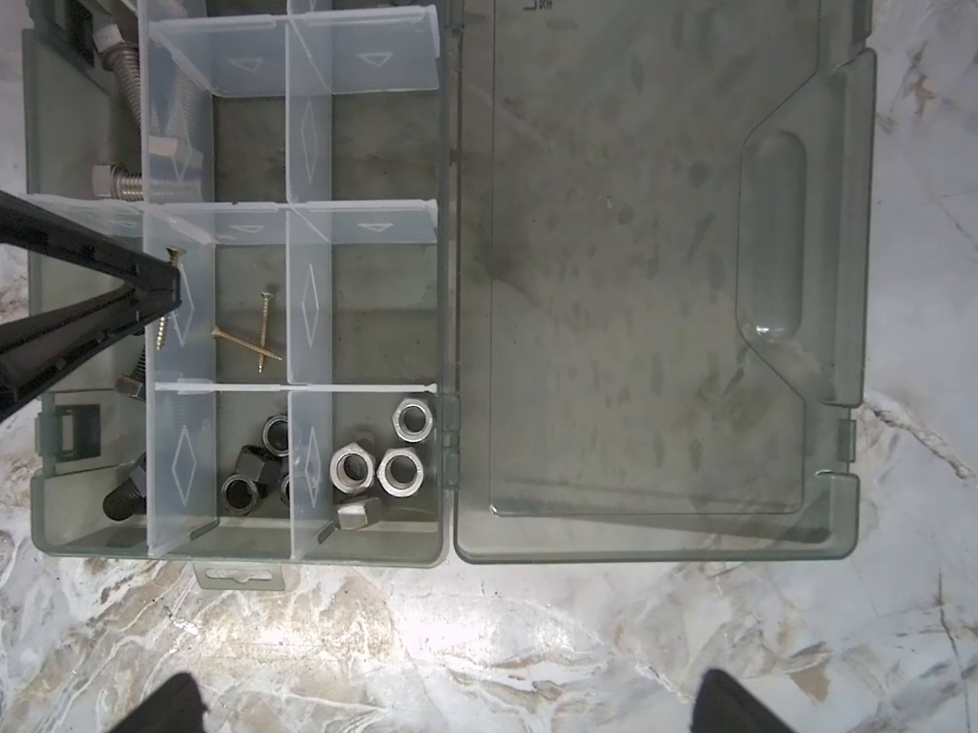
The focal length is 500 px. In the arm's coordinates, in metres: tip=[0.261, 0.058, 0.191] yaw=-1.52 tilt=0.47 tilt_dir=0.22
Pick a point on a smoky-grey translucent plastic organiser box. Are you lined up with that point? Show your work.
Smoky-grey translucent plastic organiser box: pixel (542, 175)
Where the gripper would land: (473, 509)
Offset right in the image: about 0.037 m
Offset up in the image: about 0.164 m
Image right, in the arm's axes = (cos(yaw), sin(yaw)) = (cos(-1.52), sin(-1.52)) = (0.051, -0.999)
Image up, in the arm's axes = (-sin(yaw), cos(yaw)) = (0.999, 0.051)
Move = offset right * image right + offset up * image up = 0.037 * (0.051, -0.999) + 0.164 * (0.999, 0.051) = (0.166, -0.029) m
New position = tip + move = (0.261, 0.058) + (0.166, -0.029) = (0.427, 0.029) m
Length of the move = sqrt(0.166^2 + (-0.029)^2) = 0.169 m
Lined up (within 0.02 m)? 0.169 >= 0.02, so no
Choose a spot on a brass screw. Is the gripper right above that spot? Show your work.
Brass screw: pixel (263, 293)
Where the gripper would land: (473, 509)
Offset right in the image: about -0.112 m
Offset up in the image: about 0.110 m
Image right, in the arm's axes = (cos(yaw), sin(yaw)) = (cos(-1.52), sin(-1.52)) = (0.051, -0.999)
Image up, in the arm's axes = (-sin(yaw), cos(yaw)) = (0.999, 0.051)
Move = offset right * image right + offset up * image up = -0.112 * (0.051, -0.999) + 0.110 * (0.999, 0.051) = (0.104, 0.117) m
New position = tip + move = (0.261, 0.058) + (0.104, 0.117) = (0.365, 0.175) m
Length of the move = sqrt(0.104^2 + 0.117^2) = 0.157 m
Lined up (within 0.02 m)? 0.157 >= 0.02, so no
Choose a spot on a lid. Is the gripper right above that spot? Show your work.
Lid: pixel (666, 101)
Where the gripper would land: (473, 509)
Offset right in the image: about 0.100 m
Offset up in the image: about 0.197 m
Image right, in the arm's axes = (cos(yaw), sin(yaw)) = (cos(-1.52), sin(-1.52)) = (0.051, -0.999)
Image up, in the arm's axes = (-sin(yaw), cos(yaw)) = (0.999, 0.051)
Move = offset right * image right + offset up * image up = 0.100 * (0.051, -0.999) + 0.197 * (0.999, 0.051) = (0.202, -0.090) m
New position = tip + move = (0.261, 0.058) + (0.202, -0.090) = (0.463, -0.032) m
Length of the move = sqrt(0.202^2 + (-0.090)^2) = 0.221 m
Lined up (within 0.02 m)? 0.221 >= 0.02, so no
